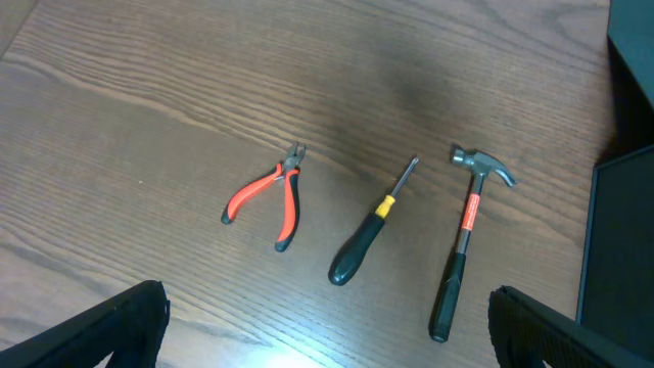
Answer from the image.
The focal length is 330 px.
closer object to fingertips the small hammer vs the black-handled screwdriver at pixel (348,260) = The black-handled screwdriver
